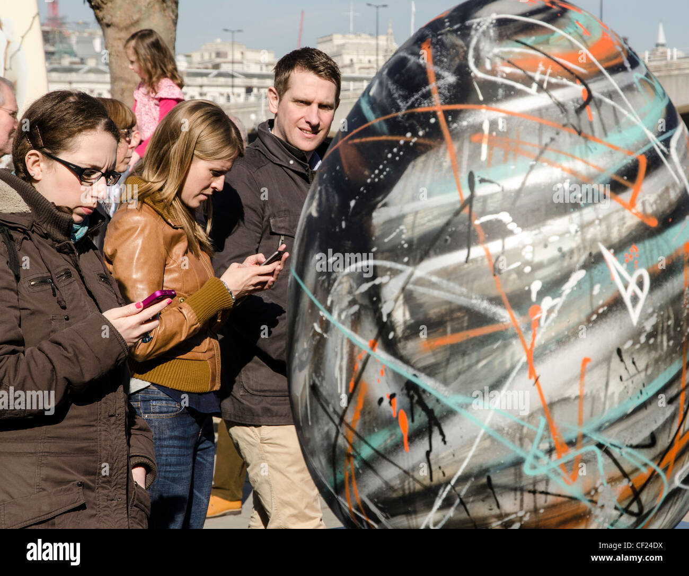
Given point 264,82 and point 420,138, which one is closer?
point 420,138

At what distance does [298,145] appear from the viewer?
3.12 metres

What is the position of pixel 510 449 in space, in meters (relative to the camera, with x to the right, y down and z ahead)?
(0.34, 0.33, 1.61)

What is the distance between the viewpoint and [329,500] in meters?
1.94

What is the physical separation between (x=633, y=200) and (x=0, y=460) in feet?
5.33

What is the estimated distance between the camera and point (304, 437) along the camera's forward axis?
6.31ft

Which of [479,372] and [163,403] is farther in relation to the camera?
[163,403]

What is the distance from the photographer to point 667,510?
1798 mm

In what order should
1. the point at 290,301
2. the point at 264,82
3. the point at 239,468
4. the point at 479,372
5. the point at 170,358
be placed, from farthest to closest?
1. the point at 264,82
2. the point at 239,468
3. the point at 170,358
4. the point at 290,301
5. the point at 479,372

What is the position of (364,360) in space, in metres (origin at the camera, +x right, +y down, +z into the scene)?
(0.04, 0.16, 1.70)

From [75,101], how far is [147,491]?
1.16 m

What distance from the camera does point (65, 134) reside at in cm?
211

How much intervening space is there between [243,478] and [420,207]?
347cm

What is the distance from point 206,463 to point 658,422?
1902mm

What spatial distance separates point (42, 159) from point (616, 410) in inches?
62.1

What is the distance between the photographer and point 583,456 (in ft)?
5.32

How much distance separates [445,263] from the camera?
5.28 ft

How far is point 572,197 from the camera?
1.59m

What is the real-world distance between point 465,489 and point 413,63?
97 centimetres

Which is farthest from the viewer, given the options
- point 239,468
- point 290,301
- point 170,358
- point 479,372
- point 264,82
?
point 264,82

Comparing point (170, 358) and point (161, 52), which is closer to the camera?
point (170, 358)

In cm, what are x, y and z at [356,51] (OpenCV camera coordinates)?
(109, -2164, 7162)

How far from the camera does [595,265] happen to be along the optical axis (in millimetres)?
1585
